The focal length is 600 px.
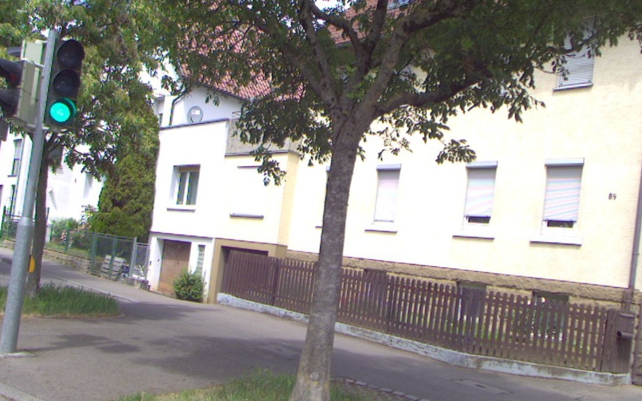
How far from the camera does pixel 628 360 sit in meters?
10.9

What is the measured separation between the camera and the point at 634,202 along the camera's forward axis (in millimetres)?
11535

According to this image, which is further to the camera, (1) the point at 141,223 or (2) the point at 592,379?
(1) the point at 141,223

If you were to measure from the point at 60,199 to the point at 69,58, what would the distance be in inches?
1353

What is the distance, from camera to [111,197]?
74.8 ft

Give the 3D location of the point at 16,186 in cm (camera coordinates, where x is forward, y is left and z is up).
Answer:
(3717, 1868, 81)

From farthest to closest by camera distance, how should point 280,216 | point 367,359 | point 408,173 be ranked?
point 280,216
point 408,173
point 367,359

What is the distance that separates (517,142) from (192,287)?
37.7 ft

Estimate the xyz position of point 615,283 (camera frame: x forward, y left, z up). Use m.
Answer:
(11.54, -5.70, -1.53)

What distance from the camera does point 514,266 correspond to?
13.1 metres

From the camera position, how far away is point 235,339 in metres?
9.78

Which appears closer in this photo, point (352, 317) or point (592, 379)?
point (592, 379)

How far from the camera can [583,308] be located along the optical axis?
10531mm

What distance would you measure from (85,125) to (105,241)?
39.6 feet

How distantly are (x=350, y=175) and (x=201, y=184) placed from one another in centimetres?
1632

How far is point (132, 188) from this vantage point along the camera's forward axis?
22.7 metres

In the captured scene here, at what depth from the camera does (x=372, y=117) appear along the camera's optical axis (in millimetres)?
5496

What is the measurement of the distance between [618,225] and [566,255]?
1159 millimetres

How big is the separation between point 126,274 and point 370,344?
1254 centimetres

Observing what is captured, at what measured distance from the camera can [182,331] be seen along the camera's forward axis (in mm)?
9674

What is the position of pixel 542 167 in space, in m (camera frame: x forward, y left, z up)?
(13.01, -4.77, 0.68)

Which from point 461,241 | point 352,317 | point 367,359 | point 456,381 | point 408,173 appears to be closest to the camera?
point 456,381

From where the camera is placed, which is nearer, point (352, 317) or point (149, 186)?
point (352, 317)
